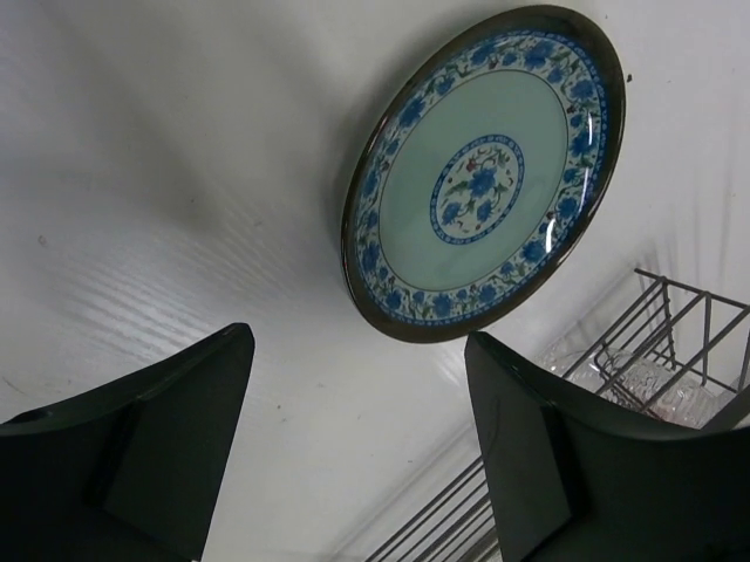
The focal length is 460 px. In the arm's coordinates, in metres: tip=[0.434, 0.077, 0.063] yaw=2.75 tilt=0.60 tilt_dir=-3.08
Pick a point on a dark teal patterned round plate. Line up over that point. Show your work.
Dark teal patterned round plate: pixel (488, 160)
Going straight down, the gripper lands at: (295, 263)
Error right in the image ~ 0.091 m
Error up in the image ~ 0.027 m
Image right, in the arm's axes = (cos(yaw), sin(yaw)) = (cos(2.75), sin(2.75)) = (-0.924, 0.382)
Image up, in the arm's axes = (-sin(yaw), cos(yaw)) = (-0.382, -0.924)
Move = error right * image right + error up * image up = 0.091 * (-0.924, 0.382) + 0.027 * (-0.382, -0.924) = (-0.094, 0.010) m
Goal = tip + move = (0.434, 0.077) + (-0.094, 0.010) = (0.340, 0.087) m
Length of the move = sqrt((-0.094)**2 + 0.010**2) = 0.095 m
Lined up to begin with (within 0.02 m)? 0.095 >= 0.02, so no
